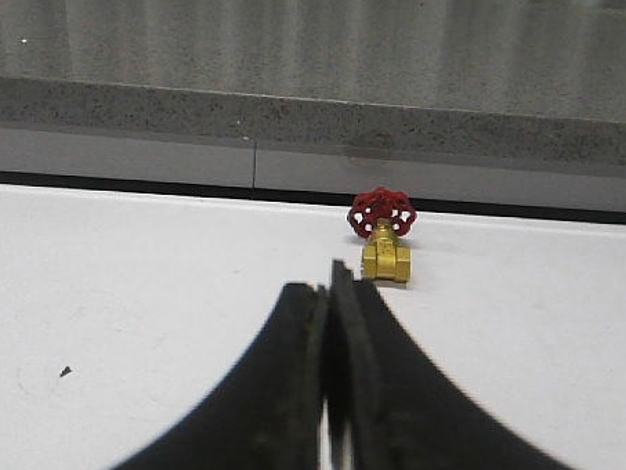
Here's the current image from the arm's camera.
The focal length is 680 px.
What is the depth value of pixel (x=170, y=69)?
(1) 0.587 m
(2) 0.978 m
(1)
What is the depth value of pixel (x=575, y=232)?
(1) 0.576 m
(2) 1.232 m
(1)
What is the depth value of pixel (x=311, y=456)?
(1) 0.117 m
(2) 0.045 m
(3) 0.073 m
(3)
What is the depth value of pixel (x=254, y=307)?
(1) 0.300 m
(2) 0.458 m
(2)
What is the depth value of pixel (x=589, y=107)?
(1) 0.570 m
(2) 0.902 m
(1)
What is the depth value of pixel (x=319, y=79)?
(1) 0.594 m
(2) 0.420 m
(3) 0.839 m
(1)
